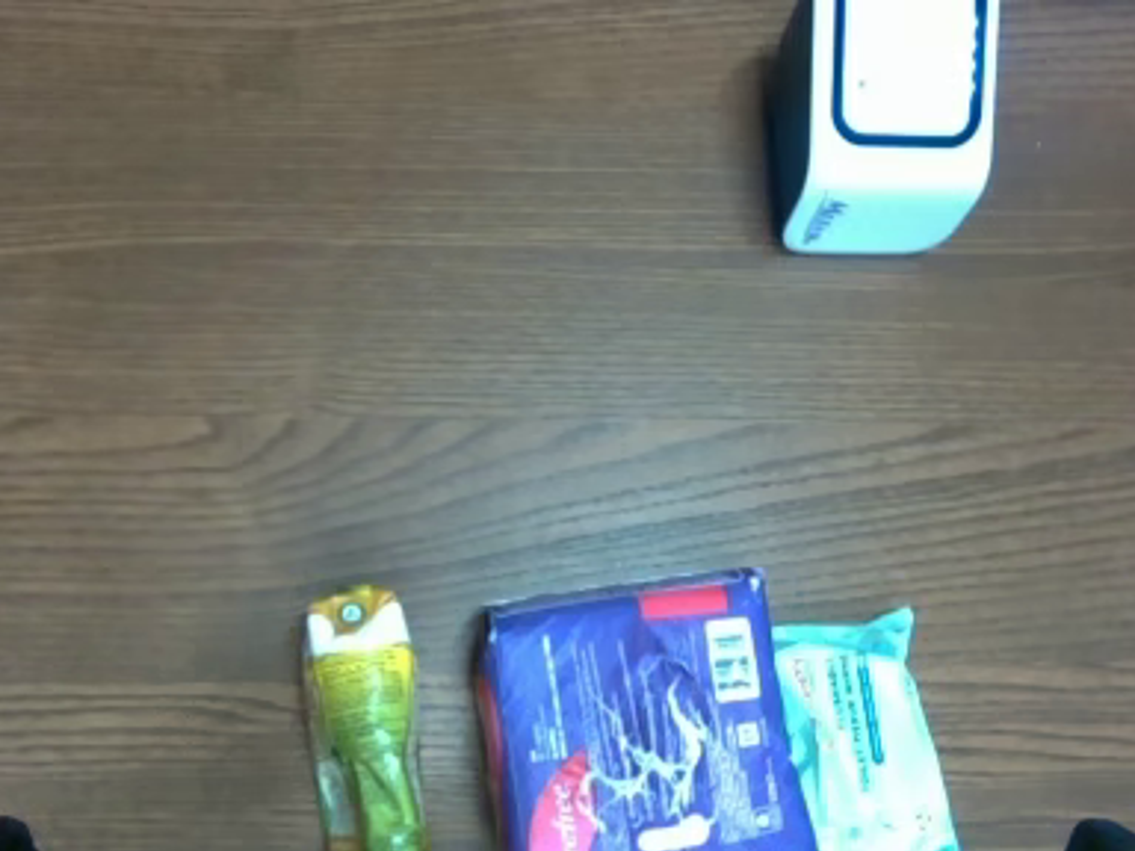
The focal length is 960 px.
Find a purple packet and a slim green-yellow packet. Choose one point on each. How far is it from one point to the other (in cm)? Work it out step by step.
Purple packet: at (639, 772), depth ≈ 37.7 cm
Slim green-yellow packet: at (359, 654), depth ≈ 37.8 cm
Offset across the image ≈ 12.0 cm
Depth offset = 37.8 - 37.7 = 0.1 cm
Total distance = √(offset across the image² + depth offset²) = √(12.0² + 0.1²) = 12.0 cm
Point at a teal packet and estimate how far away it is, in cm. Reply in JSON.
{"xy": [864, 754], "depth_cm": 41.5}
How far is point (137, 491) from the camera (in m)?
0.437
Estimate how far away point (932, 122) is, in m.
0.439
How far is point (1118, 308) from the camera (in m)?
0.506
